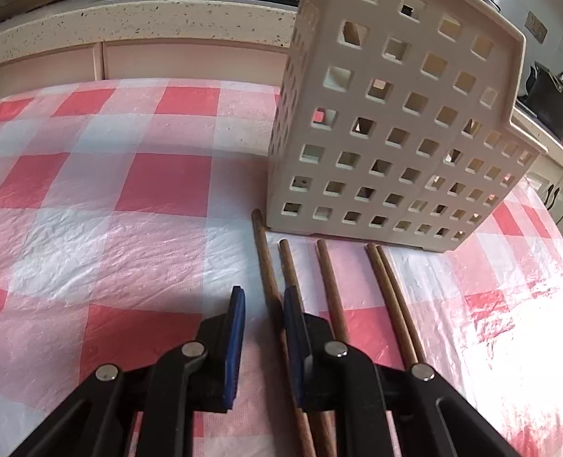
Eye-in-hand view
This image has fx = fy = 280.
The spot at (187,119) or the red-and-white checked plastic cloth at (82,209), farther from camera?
the spot at (187,119)

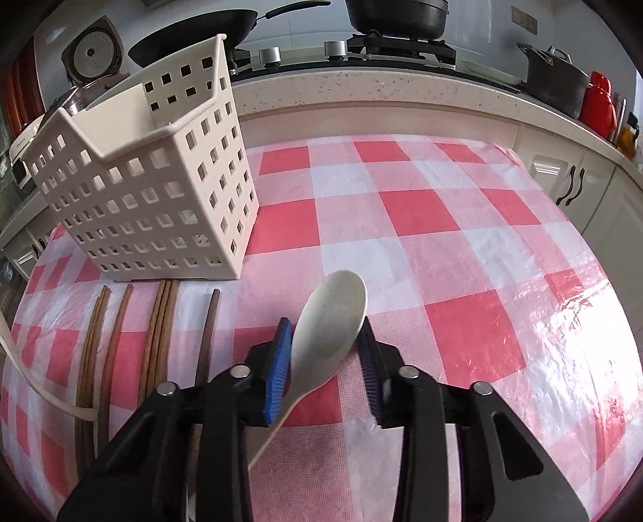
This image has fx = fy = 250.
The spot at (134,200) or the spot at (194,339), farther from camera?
the spot at (194,339)

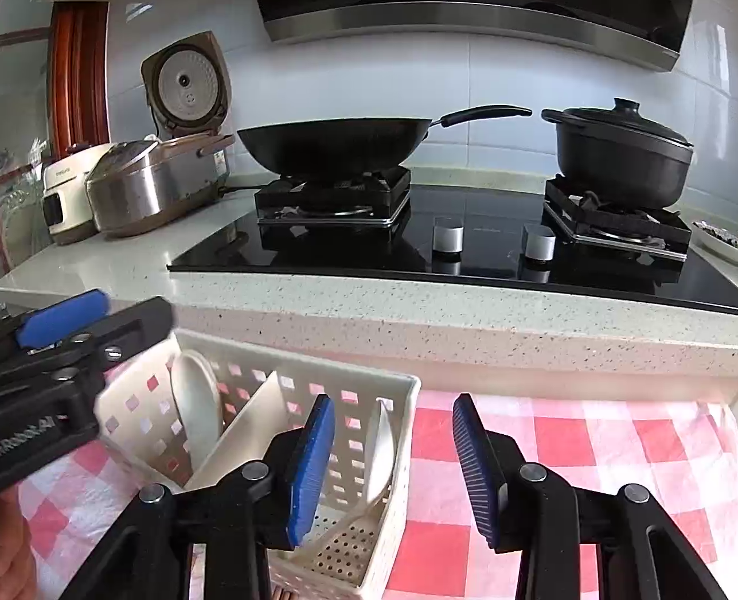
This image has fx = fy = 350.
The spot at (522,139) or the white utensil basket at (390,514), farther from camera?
the spot at (522,139)

